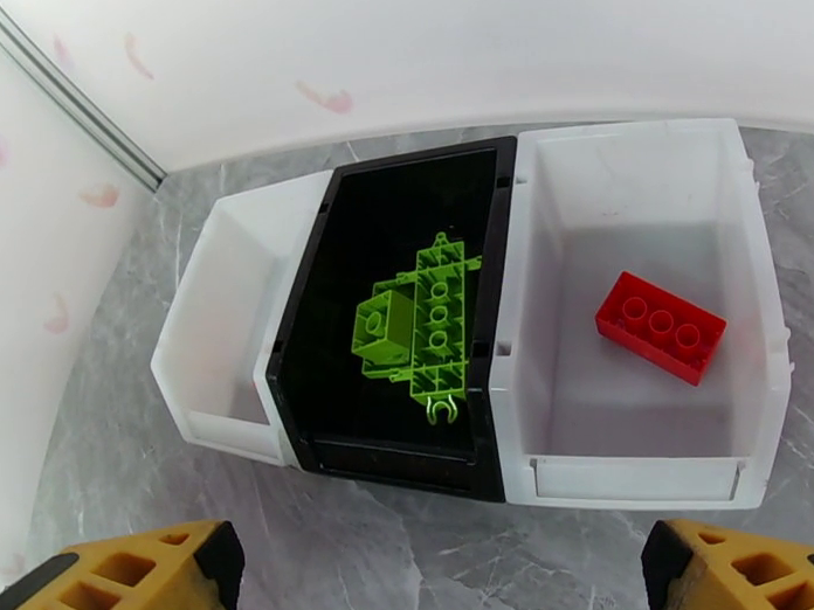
Sideways adjustment for the single red brick seen at (x=661, y=327)?
A: left by 11 cm
B: right by 11 cm
Answer: B
how far ahead of the gripper tips is the single red brick seen at (x=661, y=327) along its axis
A: 8 cm
B: 26 cm
C: 15 cm
Answer: C
